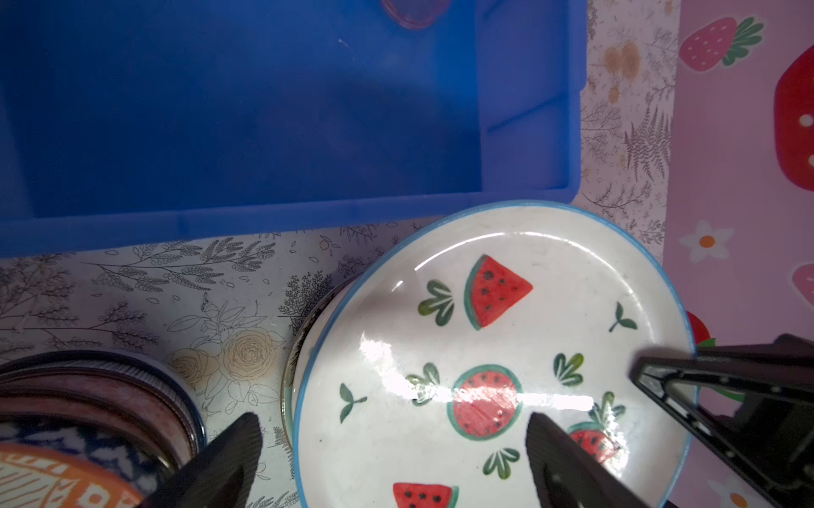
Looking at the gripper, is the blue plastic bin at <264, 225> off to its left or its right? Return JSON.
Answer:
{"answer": "left"}
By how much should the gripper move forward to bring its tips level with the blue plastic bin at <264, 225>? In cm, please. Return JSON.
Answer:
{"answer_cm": 6.5}
